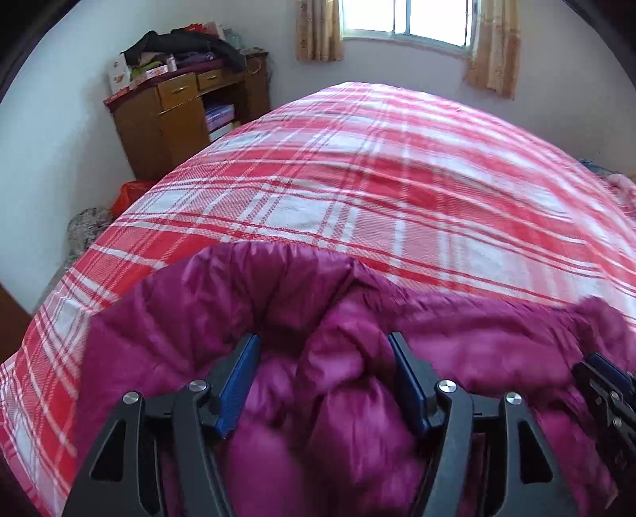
Estimate the distance between the camera and pixel 454,309. Round it. Tell me briefly.
=> Somewhere near 11 cm.
So which is further, the red bag at 129,195 or the magenta puffer jacket at 207,302? Tell me briefly.
=> That would be the red bag.
Which of the two, pixel 288,194 or pixel 176,107, is further from the camera? Tell me briefly.
=> Pixel 176,107 is more distant.
What is the depth value of pixel 393,407? Round it. Tell me briefly.
=> Maybe 8 cm.
Please tell me the depth of pixel 458,187 as seen from the camera. Round it. Tell me briefly.
=> Estimated at 22 cm.
Can you tell how much farther the camera is from pixel 208,110 than from pixel 154,348? Round it. Tell me briefly.
=> About 115 cm.
